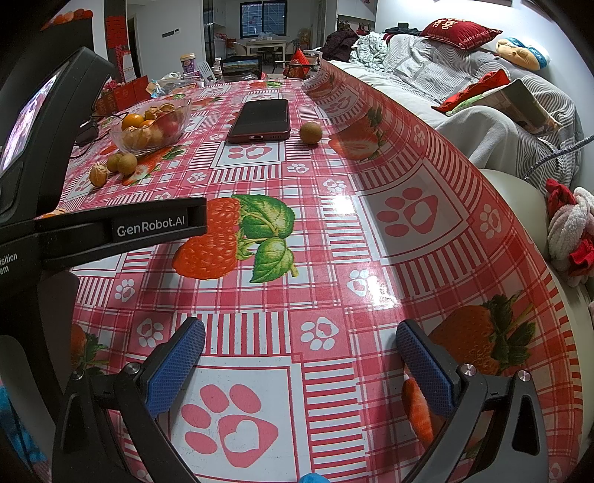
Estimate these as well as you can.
- Please report the distance between the lens and the point at (127, 292).
- 119 mm
- For this image, determine the depth of the point at (327, 85).
- 367 mm
- What's the camera depth reading for the point at (423, 86)?
- 1118 mm
- If you stretched a string from the point at (423, 86) straight to the point at (191, 224), how long would it be?
- 1807 mm
- Work out whether the point at (191, 224) or the point at (255, 229) is the more distant one.
- the point at (255, 229)
- Under 200 mm from the camera, the point at (483, 253)?
- yes
- Let me check the distance from the point at (327, 85) to the point at (448, 256).
- 424 mm
- Now find how far the point at (127, 292) is from the point at (255, 229).
- 100 mm
